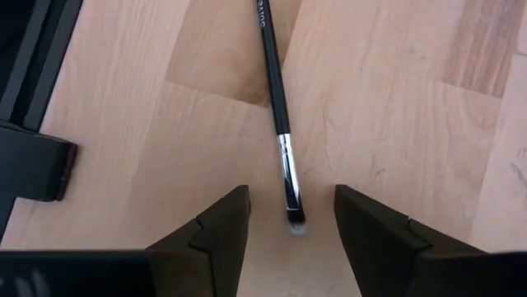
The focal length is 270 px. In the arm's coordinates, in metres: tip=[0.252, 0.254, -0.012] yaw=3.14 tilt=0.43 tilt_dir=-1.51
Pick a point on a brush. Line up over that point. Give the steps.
Brush: pixel (279, 124)
Going straight down, the gripper lands at: (291, 196)
Gap right in the image ≈ -0.005 m
Gap up in the image ≈ 0.028 m
Image right, in the arm's axes = (cos(yaw), sin(yaw)) = (cos(3.14), sin(3.14)) = (-1.000, 0.002)
Image up, in the arm's axes = (-sin(yaw), cos(yaw)) = (-0.002, -1.000)
Move = gap right × image right + gap up × image up = -0.005 × (-1.000, 0.002) + 0.028 × (-0.002, -1.000) = (0.005, -0.028) m
Goal = tip + move = (0.252, 0.254) + (0.005, -0.028) = (0.257, 0.226) m
Distance to move = √(0.005² + (-0.028)²) = 0.028 m
Lined up already (within 0.02 m)? 0.028 ≥ 0.02, so no
